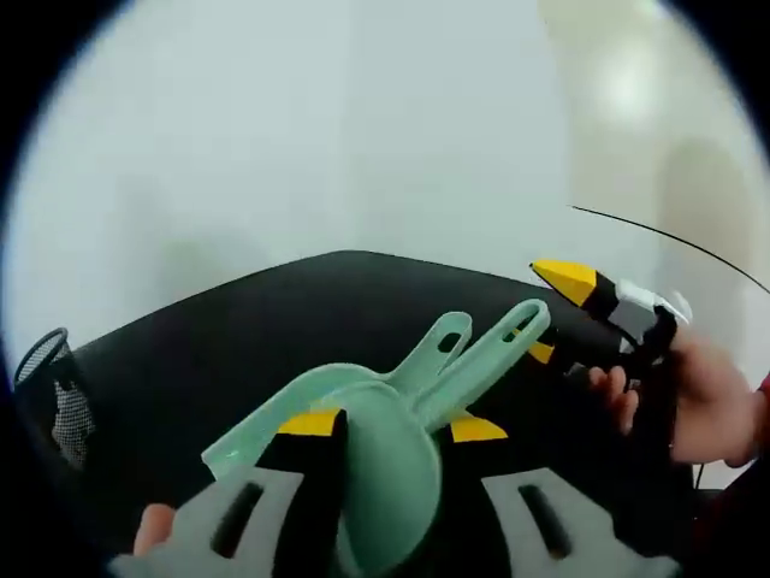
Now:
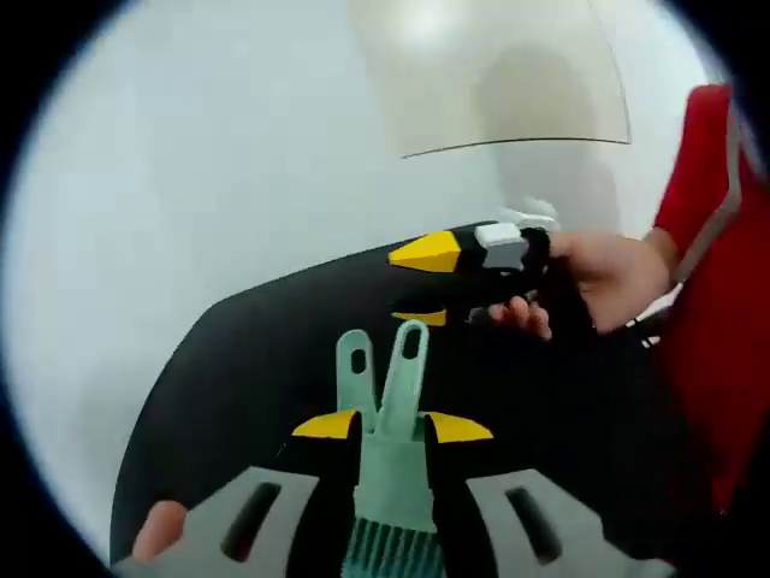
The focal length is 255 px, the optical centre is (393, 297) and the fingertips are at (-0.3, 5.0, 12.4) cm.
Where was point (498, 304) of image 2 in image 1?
[601, 368]
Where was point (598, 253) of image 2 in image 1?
[708, 369]
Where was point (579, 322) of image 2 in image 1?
[659, 428]
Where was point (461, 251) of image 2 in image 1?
[596, 287]
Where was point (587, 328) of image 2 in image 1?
[665, 443]
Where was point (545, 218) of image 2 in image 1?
[680, 315]
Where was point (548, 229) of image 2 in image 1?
[679, 317]
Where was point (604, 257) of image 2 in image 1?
[712, 376]
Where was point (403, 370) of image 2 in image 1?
[487, 352]
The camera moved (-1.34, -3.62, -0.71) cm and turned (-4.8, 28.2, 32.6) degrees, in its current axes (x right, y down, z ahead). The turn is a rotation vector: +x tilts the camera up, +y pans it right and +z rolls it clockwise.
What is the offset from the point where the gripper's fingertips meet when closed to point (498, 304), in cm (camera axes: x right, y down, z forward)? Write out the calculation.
Match in image 1: (601, 368)
Lens distortion: too large to triangulate
Depth by eye ≈ 20.5 cm
Right of the camera ≈ 9.0 cm
Down from the camera ≈ 0.6 cm
From the fingertips = (right, down, depth) - fingertips = (9.0, 0.6, 20.5) - (-0.3, 5.0, 12.4) = (9.3, -4.4, 8.1) cm
Would the fingertips close on that exact spot? no
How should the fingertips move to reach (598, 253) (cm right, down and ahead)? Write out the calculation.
Match in image 1: (708, 369)
Lens distortion: too large to triangulate
Depth by eye ≈ 14.9 cm
Right of the camera ≈ 16.0 cm
Down from the camera ≈ -3.4 cm
From the fingertips = (right, down, depth) - fingertips = (16.0, -3.4, 14.9) - (-0.3, 5.0, 12.4) = (16.3, -8.4, 2.5) cm
Would the fingertips close on that exact spot? no
